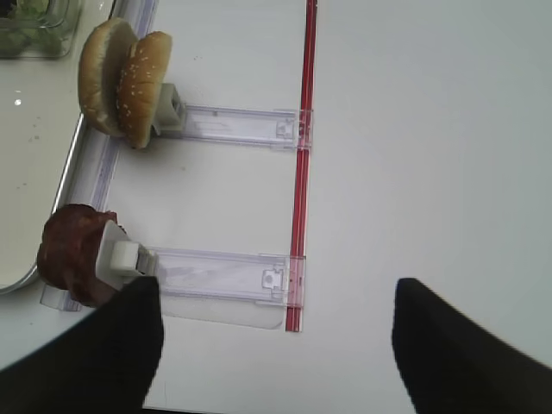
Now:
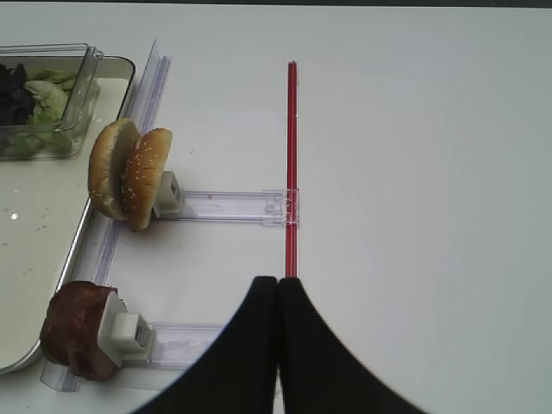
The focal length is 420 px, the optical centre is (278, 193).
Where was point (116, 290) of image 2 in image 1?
[114, 215]
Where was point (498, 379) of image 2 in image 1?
[505, 323]
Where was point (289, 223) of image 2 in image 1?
[301, 149]
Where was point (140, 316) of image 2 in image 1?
[140, 245]
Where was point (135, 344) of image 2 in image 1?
[136, 272]
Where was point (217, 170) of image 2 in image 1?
[224, 82]
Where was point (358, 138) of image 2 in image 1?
[385, 51]
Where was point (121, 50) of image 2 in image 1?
out of view
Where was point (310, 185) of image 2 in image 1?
[326, 105]
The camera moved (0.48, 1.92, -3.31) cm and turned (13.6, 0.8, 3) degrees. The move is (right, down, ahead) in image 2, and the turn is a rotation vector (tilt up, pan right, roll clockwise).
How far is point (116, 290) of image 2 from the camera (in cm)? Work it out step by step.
Match in image 1: (114, 215)
Lens distortion: small
With the camera's turn undone = (114, 215) rotated by (-13.6, -0.8, -3) degrees = (104, 328)
Parallax in y = 328 - 290 = 38 px
Pixels from centre = 328 - 193 = 135 px
Depth = (focal length · move down - pixels from centre · move ahead) / parallax = (420 · 1.92 - 135 · (-3.31)) / 38 = (806.4 - (-446.85)) / 38 = 1253.25 / 38 = 33.0 cm
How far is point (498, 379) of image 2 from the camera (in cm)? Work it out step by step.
Match in image 1: (505, 323)
Lens distortion: small
With the camera's turn undone = (505, 323) rotated by (-13.6, -0.8, -3) degrees = (531, 428)
Parallax in y = 428 - 379 = 49 px
Pixels from centre = 428 - 193 = 235 px
Depth = (focal length · move down - pixels from centre · move ahead) / parallax = (420 · 1.92 - 235 · (-3.31)) / 49 = (806.4 - (-777.85)) / 49 = 1584.25 / 49 = 32.3 cm
